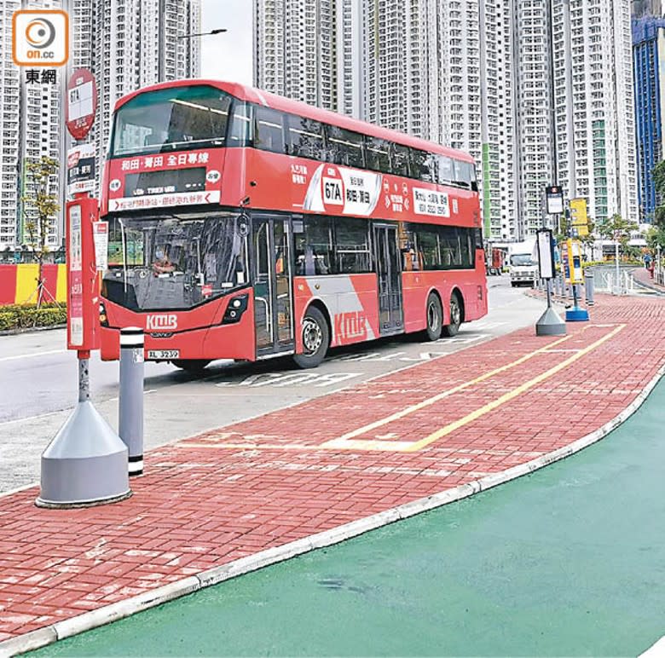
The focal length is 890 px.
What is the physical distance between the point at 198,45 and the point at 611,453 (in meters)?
29.1

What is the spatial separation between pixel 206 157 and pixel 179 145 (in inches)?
19.1

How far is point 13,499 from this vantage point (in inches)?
238

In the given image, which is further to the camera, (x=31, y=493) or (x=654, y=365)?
(x=654, y=365)

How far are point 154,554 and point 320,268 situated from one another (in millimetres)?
9872

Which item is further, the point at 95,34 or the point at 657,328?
the point at 95,34

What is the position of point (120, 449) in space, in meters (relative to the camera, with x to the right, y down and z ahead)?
(-1.38, 0.79, 5.83)

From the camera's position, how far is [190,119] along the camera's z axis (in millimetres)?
12398

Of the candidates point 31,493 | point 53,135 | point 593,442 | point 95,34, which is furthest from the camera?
point 53,135

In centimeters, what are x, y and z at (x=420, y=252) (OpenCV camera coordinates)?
(177, -153, 1788)

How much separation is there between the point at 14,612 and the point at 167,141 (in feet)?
31.4

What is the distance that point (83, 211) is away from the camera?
5.74 meters

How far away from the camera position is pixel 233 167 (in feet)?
40.0

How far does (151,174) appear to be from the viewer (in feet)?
41.1

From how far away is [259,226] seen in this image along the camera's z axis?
12695mm

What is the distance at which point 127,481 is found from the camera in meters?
5.89

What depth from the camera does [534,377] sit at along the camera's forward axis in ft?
37.8

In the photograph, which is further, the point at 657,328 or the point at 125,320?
the point at 657,328

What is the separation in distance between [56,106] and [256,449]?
32.1 m

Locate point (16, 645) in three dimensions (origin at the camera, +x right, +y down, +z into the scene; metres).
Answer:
(-1.22, 1.22, 3.44)

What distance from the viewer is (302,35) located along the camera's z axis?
7538 cm

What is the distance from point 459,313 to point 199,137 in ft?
30.5

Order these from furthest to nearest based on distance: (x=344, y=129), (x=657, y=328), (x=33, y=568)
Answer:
(x=657, y=328) > (x=344, y=129) > (x=33, y=568)
